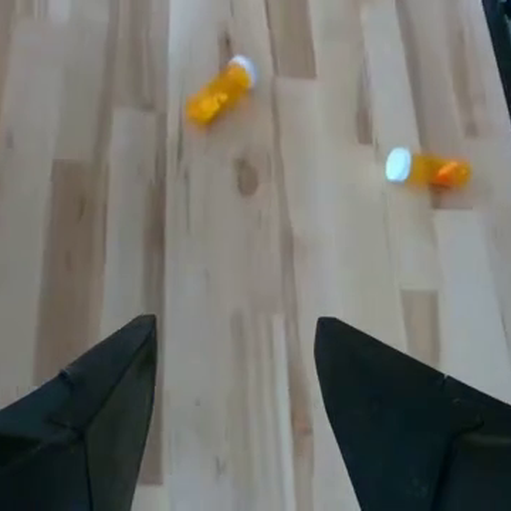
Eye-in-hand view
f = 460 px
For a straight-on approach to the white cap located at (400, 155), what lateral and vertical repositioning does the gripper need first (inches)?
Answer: 5.9 to the right and 0.3 up
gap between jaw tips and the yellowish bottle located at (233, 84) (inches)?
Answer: 12.3
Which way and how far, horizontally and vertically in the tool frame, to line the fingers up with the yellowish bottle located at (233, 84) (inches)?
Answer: 0.5 to the right and 2.4 up
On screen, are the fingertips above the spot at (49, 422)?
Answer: yes
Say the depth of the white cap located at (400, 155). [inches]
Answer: 14.6
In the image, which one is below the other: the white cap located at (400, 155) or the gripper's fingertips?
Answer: the gripper's fingertips
